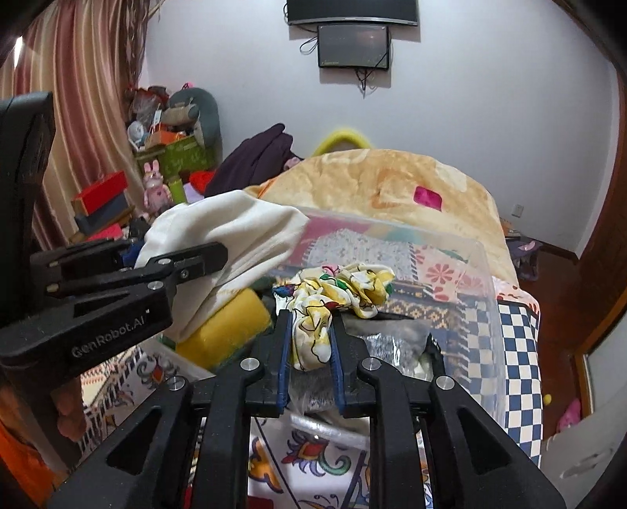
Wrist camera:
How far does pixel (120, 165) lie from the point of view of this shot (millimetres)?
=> ~1249 mm
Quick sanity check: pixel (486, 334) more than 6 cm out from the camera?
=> yes
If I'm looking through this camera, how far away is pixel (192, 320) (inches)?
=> ~5.3 in
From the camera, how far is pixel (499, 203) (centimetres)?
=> ~122.7 cm
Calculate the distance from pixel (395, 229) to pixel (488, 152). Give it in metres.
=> ~1.504 m
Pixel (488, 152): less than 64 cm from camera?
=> no
